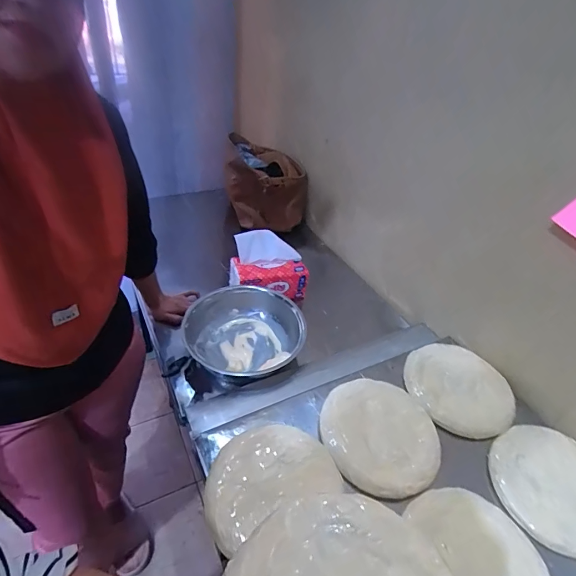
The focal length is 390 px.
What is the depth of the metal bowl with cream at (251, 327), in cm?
88.3
